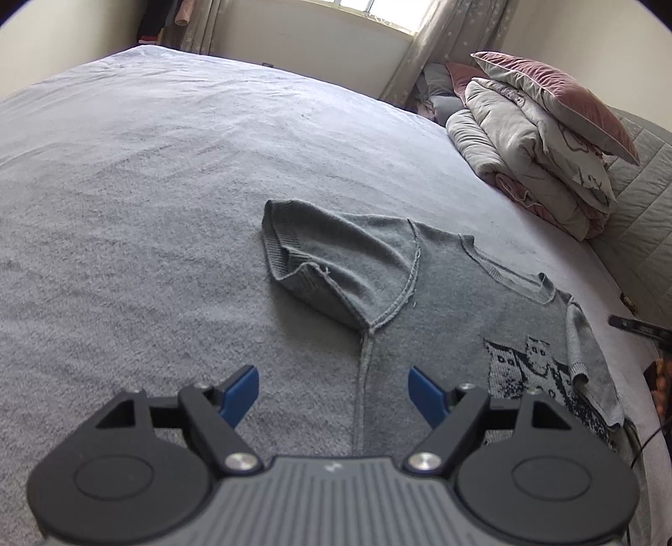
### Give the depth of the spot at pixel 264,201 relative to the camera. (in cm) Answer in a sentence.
The range from the camera to the spot at pixel 264,201 is 31.1 cm.

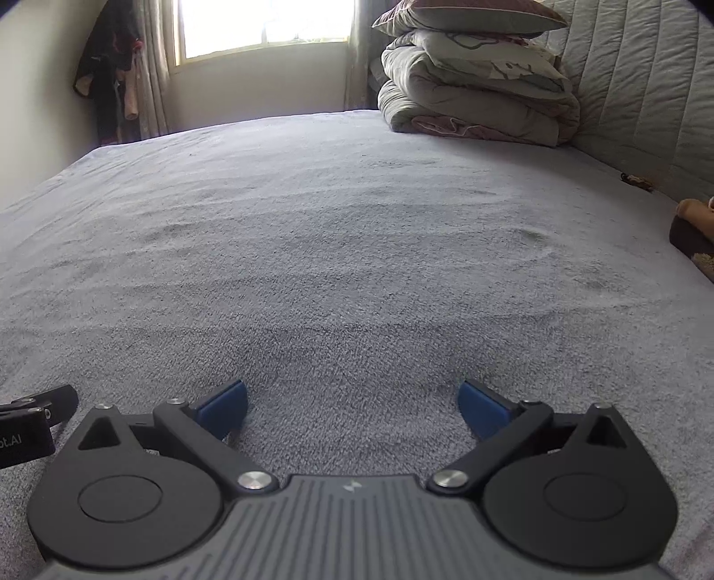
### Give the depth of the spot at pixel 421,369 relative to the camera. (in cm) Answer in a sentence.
The range from the camera to the spot at pixel 421,369 is 14.3 cm.

